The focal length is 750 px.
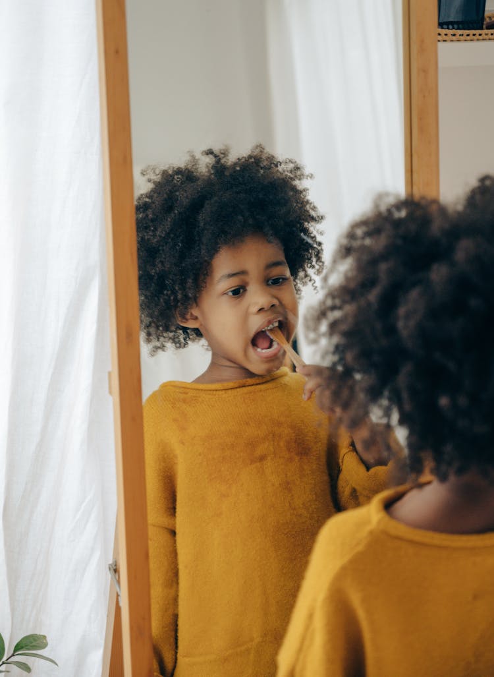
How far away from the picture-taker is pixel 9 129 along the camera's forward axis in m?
1.31

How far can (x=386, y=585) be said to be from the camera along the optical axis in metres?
0.68

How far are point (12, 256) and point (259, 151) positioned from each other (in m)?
0.52

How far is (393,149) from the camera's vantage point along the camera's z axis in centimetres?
119

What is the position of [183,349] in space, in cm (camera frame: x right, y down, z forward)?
(-9, 2, 108)

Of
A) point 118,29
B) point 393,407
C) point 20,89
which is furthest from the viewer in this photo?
point 20,89

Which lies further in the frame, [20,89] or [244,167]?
[20,89]

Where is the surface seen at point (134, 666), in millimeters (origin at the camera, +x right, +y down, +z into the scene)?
(-153, 445, 1016)

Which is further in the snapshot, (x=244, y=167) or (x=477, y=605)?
(x=244, y=167)

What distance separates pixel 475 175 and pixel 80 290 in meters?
1.09

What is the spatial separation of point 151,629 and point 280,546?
0.70ft

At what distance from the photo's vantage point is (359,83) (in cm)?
116

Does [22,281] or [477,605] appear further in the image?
[22,281]

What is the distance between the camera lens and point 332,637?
0.70 metres

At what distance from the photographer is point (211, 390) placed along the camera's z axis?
1079mm

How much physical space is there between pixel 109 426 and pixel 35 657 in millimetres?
457

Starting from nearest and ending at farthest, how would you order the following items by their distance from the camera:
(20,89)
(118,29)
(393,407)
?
(393,407), (118,29), (20,89)

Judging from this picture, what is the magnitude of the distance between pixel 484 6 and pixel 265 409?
1.07 meters

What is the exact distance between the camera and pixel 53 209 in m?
1.32

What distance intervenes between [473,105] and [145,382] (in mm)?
1340

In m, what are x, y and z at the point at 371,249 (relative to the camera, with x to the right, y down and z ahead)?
(0.12, -0.08, 0.70)

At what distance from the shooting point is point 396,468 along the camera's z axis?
72cm

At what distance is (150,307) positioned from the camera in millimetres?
1056
